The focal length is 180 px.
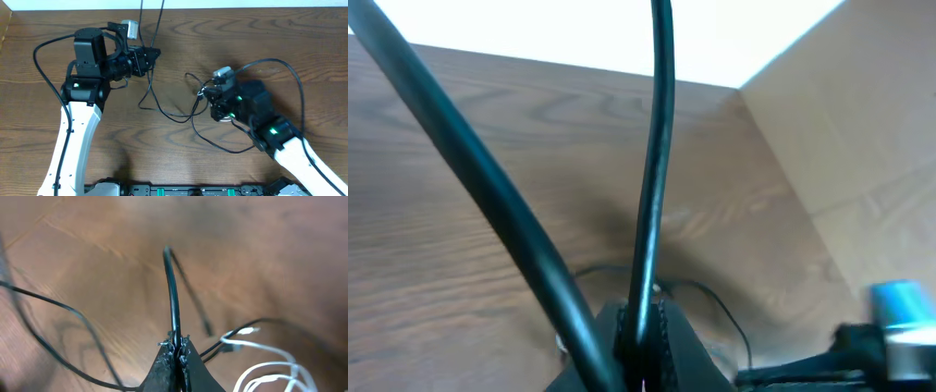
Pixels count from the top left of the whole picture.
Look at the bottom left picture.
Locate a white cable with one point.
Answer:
(270,363)

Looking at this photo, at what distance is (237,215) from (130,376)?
16.45 inches

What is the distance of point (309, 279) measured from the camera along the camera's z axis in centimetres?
30.2

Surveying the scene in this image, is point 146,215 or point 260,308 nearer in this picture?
point 260,308

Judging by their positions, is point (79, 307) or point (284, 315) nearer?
point (284, 315)

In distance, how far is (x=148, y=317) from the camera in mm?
352

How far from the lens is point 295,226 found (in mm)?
362

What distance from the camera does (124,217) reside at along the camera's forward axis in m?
0.545

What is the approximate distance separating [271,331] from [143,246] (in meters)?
0.346

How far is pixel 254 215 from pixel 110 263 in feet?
1.209

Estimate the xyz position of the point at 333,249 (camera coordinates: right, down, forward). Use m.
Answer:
(0.292, -0.080, 0.317)

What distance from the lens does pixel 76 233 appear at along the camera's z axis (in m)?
0.578

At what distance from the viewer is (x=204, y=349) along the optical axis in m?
0.294

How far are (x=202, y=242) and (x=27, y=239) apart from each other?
66.4 centimetres

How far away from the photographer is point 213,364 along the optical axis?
0.279 m

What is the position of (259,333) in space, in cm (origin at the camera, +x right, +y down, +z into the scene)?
(14.0, 6.6, 28.2)

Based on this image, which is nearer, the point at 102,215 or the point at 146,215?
the point at 146,215

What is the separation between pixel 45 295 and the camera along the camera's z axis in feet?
1.541
